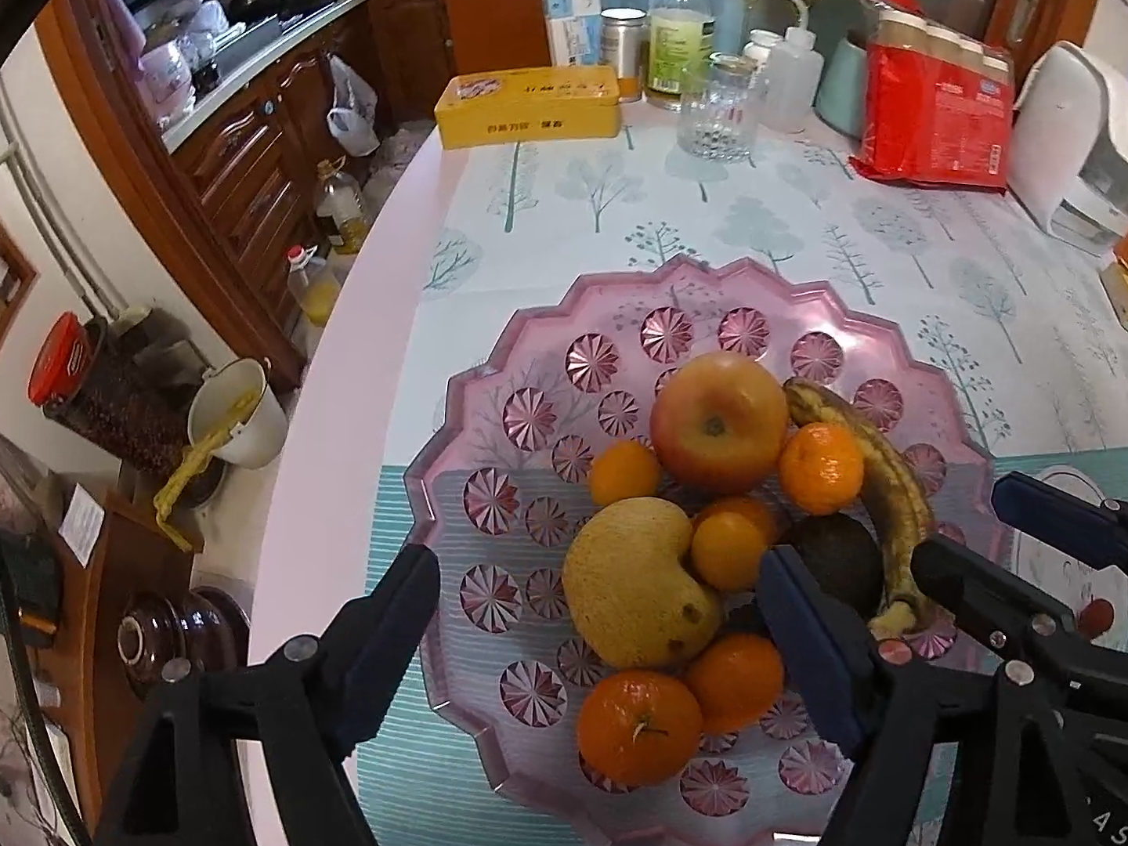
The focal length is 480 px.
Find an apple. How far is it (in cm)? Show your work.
Pixel: (719, 419)
Endpoints: (699, 488), (738, 354)
Size in the image = sqrt((738 - 699)^2 + (488 - 354)^2) = 140 px
True size: about 6.2 cm
Depth = focal length * true size / size in the image = 480 * 6.2 / 140 = 21.3 cm
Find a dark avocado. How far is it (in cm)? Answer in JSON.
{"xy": [840, 553], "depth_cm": 17.8}
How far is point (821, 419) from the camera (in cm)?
20.9
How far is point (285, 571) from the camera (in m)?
0.227
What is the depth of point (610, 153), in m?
0.404
